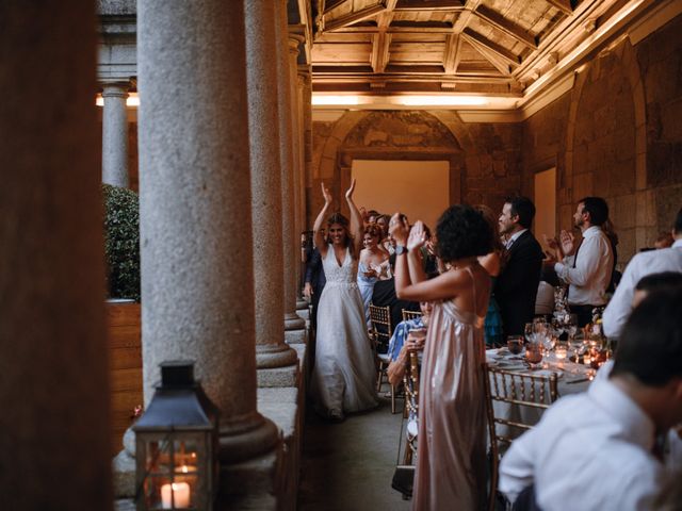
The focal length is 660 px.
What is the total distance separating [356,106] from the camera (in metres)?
14.8

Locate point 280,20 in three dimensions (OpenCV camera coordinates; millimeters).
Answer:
(-503, -1962, 5512)

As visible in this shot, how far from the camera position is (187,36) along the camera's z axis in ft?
7.01

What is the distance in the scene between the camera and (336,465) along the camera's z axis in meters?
4.50

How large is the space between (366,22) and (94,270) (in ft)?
41.5

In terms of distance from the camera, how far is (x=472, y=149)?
15.3 m

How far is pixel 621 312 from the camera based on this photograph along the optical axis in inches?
120

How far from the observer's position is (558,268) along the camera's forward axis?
5.61m

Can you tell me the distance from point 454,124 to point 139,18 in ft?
44.3

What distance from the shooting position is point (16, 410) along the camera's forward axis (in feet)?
3.04

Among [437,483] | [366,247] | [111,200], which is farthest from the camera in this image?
[366,247]

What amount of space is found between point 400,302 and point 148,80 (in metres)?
4.40

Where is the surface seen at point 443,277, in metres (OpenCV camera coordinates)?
(0.45, 0.10, 2.89)

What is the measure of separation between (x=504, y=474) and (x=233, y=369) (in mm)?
987

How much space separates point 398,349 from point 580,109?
339 inches

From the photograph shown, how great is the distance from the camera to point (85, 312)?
102 centimetres

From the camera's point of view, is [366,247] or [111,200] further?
[366,247]

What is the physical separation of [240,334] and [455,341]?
3.63 feet

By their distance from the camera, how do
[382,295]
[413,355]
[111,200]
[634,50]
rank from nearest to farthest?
[413,355] → [111,200] → [382,295] → [634,50]

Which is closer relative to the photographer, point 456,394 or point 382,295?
point 456,394

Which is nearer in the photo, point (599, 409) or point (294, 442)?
point (599, 409)

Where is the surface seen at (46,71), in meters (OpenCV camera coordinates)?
(-0.43, -0.27, 0.96)

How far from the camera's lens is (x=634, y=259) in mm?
3080
